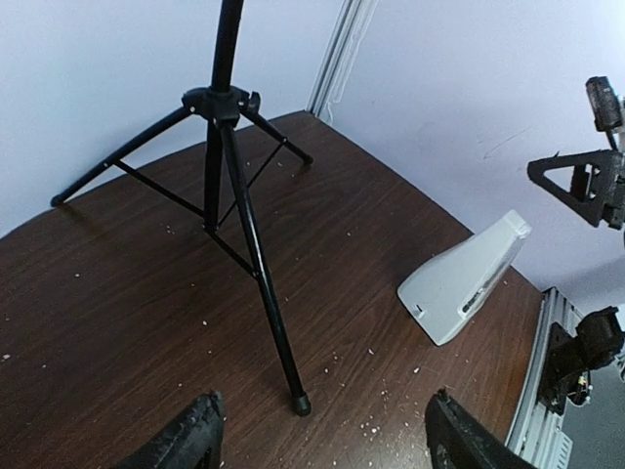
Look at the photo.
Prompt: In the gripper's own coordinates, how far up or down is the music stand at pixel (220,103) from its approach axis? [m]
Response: 0.089 m up.

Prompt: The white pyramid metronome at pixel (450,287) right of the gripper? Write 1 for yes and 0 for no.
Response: 1

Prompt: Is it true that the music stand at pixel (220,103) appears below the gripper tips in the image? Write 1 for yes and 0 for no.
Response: 0.

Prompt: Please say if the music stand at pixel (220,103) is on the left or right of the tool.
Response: Left.

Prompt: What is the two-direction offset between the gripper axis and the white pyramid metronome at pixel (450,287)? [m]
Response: 0.160 m right, then 0.131 m down.

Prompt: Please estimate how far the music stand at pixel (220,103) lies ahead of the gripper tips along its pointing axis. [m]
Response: 0.238 m.

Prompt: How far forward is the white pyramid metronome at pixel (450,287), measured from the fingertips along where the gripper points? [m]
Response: 0.277 m.

